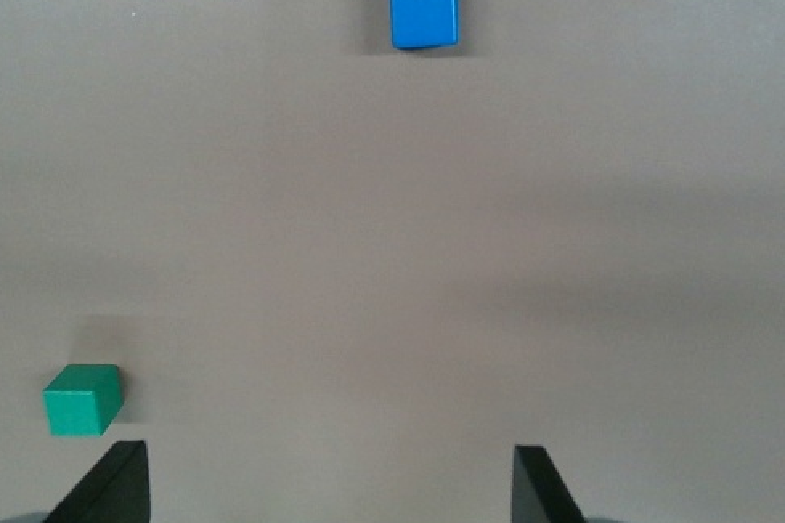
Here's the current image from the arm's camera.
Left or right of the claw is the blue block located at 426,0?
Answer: right
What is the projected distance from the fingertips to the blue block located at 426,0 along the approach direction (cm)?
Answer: 31.7
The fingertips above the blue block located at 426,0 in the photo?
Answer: no
